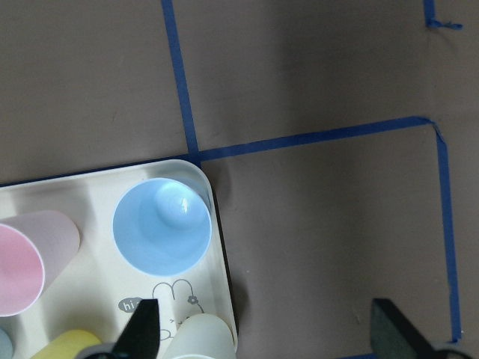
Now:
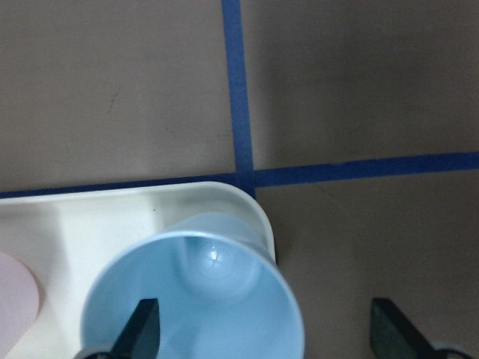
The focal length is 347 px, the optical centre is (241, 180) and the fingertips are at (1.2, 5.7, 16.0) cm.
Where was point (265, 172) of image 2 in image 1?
[205, 152]
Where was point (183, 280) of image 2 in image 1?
[163, 219]
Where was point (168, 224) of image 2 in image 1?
[151, 186]
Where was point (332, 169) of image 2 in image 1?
[243, 147]
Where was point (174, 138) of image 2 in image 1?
[151, 136]
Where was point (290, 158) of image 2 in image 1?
[219, 142]
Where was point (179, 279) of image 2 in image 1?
[160, 218]
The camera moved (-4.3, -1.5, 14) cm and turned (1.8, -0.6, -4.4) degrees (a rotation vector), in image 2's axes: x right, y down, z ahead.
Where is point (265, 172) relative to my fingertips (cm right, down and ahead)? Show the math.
Match in image 1: (205, 152)
Lens distortion: small
Corrected for the turn = (205, 152) rotated by (-1.8, 0.6, 4.4) degrees = (211, 160)
Parallax in x = 211 − 265 = -54 px
Pixels from centre = 211 − 241 = -30 px
Depth = (focal length × move right − pixels from centre × move ahead) ÷ parallax = (347 × (-4.3) − (-30) × 14) ÷ (-54) = (-1492.1 − (-420)) ÷ (-54) = -1072.1 ÷ (-54) = 19.9 cm
Right of the camera = (x − centre x) × depth ÷ focal length = (265 − 241) × 19.9 ÷ 347 = 1.4 cm
Down from the camera = (y − centre y) × depth ÷ focal length = (172 − 180) × 19.9 ÷ 347 = -0.5 cm
From the fingertips = (right, down, depth) − fingertips = (1.4, -0.5, 19.9) − (1.2, 5.7, 16.0) = (0.2, -6.2, 3.9) cm
Would closing now pinch that exact spot? no
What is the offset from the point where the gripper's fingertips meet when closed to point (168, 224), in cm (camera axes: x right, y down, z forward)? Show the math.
Match in image 1: (151, 186)
Lens distortion: small
Corrected for the turn = (151, 186) rotated by (-1.8, 0.6, 4.4) degrees = (154, 190)
Parallax in y = 190 − 224 = -34 px
Pixels from centre = 190 − 180 = 10 px
Depth = (focal length × move down − pixels from centre × move ahead) ÷ parallax = (347 × (-1.5) − 10 × 14) ÷ (-34) = (-520.5 − 140) ÷ (-34) = -660.5 ÷ (-34) = 19.4 cm
Right of the camera = (x − centre x) × depth ÷ focal length = (168 − 241) × 19.4 ÷ 347 = -4.1 cm
Down from the camera = (y − centre y) × depth ÷ focal length = (224 − 180) × 19.4 ÷ 347 = 2.5 cm
From the fingertips = (right, down, depth) − fingertips = (-4.1, 2.5, 19.4) − (1.2, 5.7, 16.0) = (-5.3, -3.2, 3.4) cm
Would closing now pinch that exact spot? no
